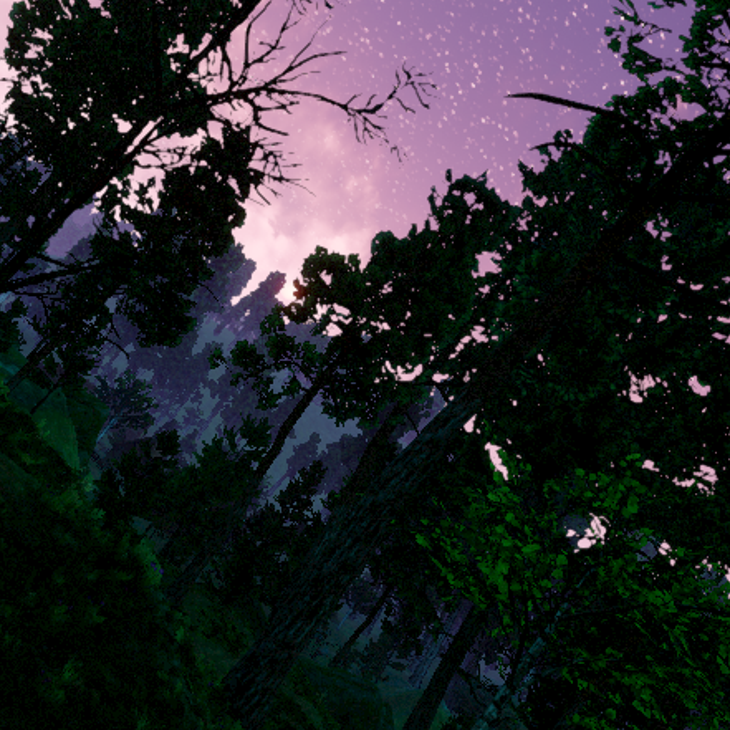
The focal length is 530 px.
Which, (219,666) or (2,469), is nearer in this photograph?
(2,469)

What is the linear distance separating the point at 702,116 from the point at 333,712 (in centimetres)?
3302

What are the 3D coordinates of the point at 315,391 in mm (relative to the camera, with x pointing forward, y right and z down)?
(23486, -2274, 1142)

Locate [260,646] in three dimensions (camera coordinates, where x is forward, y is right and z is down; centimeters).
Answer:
(1193, -239, 633)

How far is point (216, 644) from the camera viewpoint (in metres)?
20.5

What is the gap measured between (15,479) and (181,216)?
26.1 meters

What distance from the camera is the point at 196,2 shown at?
40710mm

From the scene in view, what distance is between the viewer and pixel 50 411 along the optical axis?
156 feet

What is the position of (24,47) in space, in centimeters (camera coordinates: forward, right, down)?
(3623, -2490, -2323)

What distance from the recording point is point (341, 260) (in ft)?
70.3

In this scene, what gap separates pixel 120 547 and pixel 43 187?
4311 cm

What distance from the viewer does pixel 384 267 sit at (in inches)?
2077

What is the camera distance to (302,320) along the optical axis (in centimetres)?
2718

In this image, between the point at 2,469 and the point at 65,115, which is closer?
the point at 2,469

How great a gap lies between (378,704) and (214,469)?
22.5 meters

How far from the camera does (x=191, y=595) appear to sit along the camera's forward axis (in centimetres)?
2280

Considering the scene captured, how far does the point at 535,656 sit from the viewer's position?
14.3m

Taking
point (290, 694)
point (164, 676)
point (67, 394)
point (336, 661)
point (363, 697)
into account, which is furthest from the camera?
point (67, 394)

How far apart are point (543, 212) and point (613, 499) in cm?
3670

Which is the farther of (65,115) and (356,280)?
(65,115)

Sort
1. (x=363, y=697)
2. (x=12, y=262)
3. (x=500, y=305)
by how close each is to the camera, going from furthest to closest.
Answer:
(x=363, y=697), (x=500, y=305), (x=12, y=262)

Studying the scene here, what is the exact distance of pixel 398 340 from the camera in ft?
79.6

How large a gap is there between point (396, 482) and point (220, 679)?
590 centimetres
